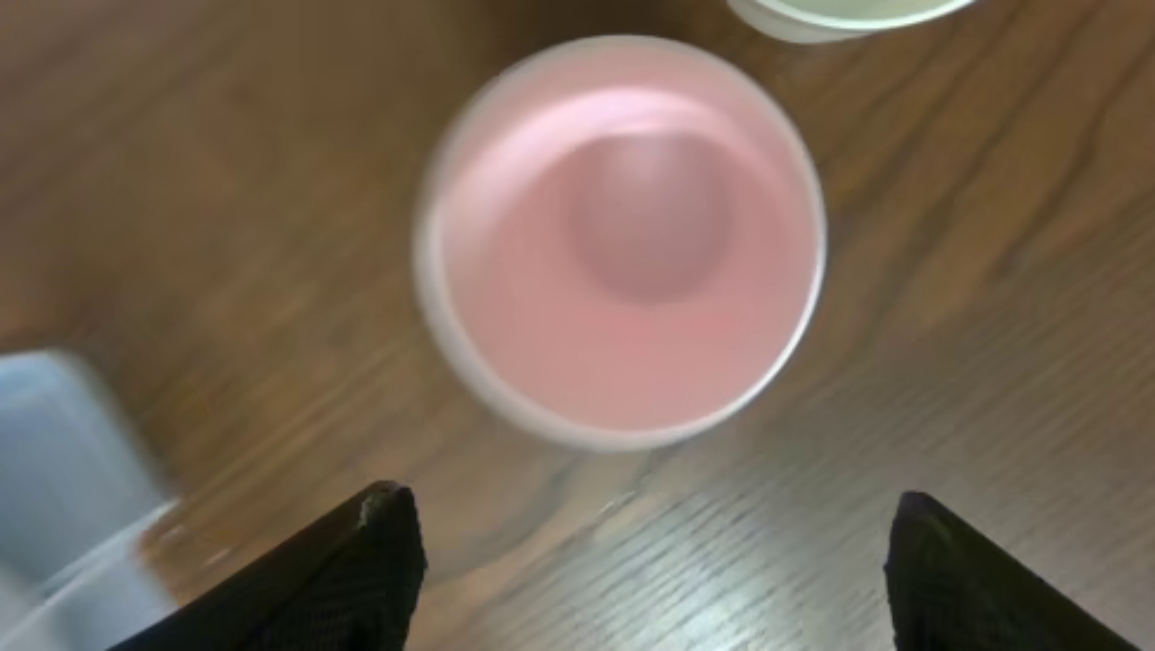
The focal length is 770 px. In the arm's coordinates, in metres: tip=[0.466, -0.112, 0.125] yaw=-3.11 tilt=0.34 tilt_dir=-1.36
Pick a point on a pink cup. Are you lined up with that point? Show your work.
Pink cup: pixel (621, 226)
Spot straight below the gripper: (661, 426)
Offset right in the picture ≈ -0.016 m
Offset up in the picture ≈ 0.035 m
Picture right, in the arm's axes = (cos(yaw), sin(yaw)) = (cos(-3.11), sin(-3.11)) = (-1.000, -0.032)
Picture up, in the arm's axes = (-sin(yaw), cos(yaw)) = (0.032, -1.000)
Move = offset right × picture right + offset up × picture up = -0.016 × (-1.000, -0.032) + 0.035 × (0.032, -1.000) = (0.017, -0.034) m
Goal = tip + move = (0.466, -0.112) + (0.017, -0.034) = (0.483, -0.146) m
Length of the move = √(0.017² + (-0.034)²) = 0.038 m
Lined up (within 0.02 m)? 0.038 ≥ 0.02, so no
